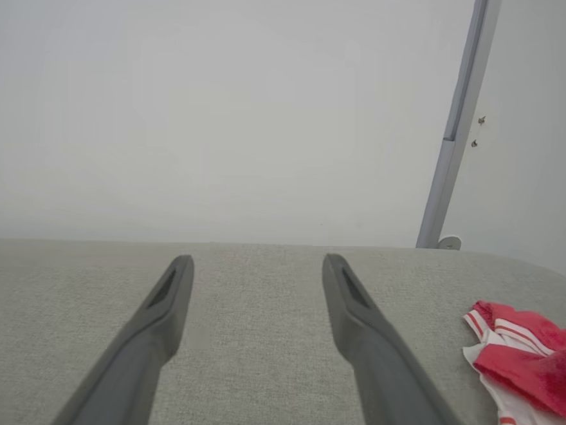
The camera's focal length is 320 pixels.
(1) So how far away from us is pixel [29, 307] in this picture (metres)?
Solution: 0.286 m.
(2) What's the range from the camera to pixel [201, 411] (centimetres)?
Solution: 21.2 cm.
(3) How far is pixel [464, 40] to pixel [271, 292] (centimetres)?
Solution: 41.3 cm.
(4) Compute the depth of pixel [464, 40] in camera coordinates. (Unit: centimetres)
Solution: 43.6 cm.
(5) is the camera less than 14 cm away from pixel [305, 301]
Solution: Nope.
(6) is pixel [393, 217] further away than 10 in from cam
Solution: Yep.
